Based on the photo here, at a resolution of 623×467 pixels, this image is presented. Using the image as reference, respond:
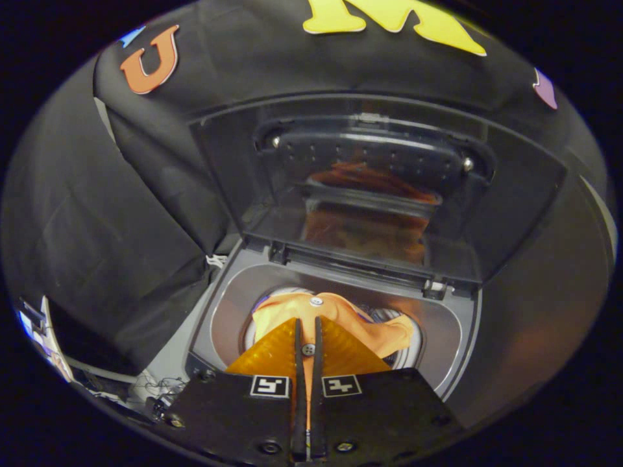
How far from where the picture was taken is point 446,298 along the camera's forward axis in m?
0.22

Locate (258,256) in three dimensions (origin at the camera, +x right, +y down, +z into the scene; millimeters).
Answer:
(-82, 41, 316)

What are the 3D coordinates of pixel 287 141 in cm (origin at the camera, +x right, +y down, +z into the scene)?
(-1.9, -8.5, 15.2)

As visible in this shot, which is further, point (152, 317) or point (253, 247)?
point (152, 317)

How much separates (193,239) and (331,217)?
3.651ft

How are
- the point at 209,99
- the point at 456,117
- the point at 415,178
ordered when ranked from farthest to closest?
the point at 209,99 → the point at 415,178 → the point at 456,117

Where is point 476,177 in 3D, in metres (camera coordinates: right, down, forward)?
(0.130, -0.051, 0.120)

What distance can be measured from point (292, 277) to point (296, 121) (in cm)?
25.0

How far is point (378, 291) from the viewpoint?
252 mm

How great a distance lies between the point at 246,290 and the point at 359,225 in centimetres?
22.1

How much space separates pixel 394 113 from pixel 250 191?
0.577 feet

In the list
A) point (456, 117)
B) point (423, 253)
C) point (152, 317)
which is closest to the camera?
point (456, 117)

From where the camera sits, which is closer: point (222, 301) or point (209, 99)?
point (222, 301)

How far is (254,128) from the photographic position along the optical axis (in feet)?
0.51

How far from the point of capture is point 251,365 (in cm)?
7.6

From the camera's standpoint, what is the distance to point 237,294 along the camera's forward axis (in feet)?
1.00

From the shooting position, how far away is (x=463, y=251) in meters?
0.18

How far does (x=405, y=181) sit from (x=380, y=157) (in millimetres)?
31

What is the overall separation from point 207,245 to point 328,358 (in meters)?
1.21

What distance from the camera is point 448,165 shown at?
121 millimetres

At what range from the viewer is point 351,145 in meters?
0.14

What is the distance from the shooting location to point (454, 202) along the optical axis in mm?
146

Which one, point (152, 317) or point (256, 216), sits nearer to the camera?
point (256, 216)
